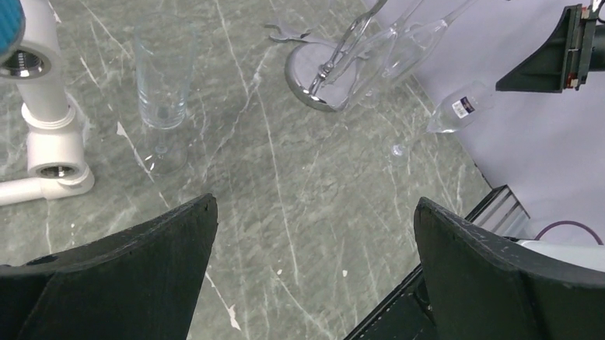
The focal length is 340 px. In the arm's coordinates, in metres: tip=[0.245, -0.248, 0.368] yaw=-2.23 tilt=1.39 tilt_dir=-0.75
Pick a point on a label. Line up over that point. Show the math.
Label: pixel (463, 108)
Spot straight below the gripper: (202, 290)
Offset right in the image ~ 0.299 m
Offset up in the image ~ 0.252 m
Image right, in the arm's axes = (cos(yaw), sin(yaw)) = (cos(-2.23), sin(-2.23)) = (-0.612, -0.790)
Image up, in the arm's axes = (-sin(yaw), cos(yaw)) = (0.790, -0.612)
Move = offset right * image right + offset up * image up = 0.299 * (-0.612, -0.790) + 0.252 * (0.790, -0.612) = (0.016, -0.390) m
Target = tip + move = (0.245, -0.248) + (0.016, -0.390) = (0.261, -0.638) m
Distance to move = sqrt(0.016**2 + (-0.390)**2) = 0.390 m
Already lined up (within 0.02 m)? 0.390 >= 0.02, so no
